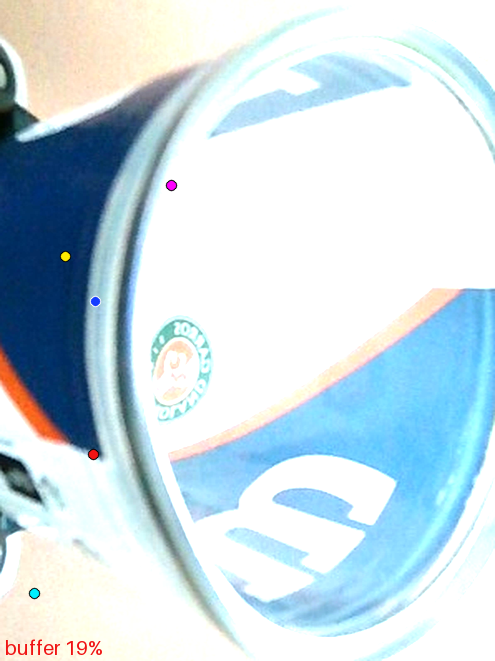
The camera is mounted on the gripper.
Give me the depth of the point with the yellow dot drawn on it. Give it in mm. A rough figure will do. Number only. 79
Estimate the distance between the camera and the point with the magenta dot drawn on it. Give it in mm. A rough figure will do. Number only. 75
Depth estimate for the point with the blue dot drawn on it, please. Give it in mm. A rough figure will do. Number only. 74
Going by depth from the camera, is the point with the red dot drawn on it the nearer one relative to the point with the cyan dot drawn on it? yes
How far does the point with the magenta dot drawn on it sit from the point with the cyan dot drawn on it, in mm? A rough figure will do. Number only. 232
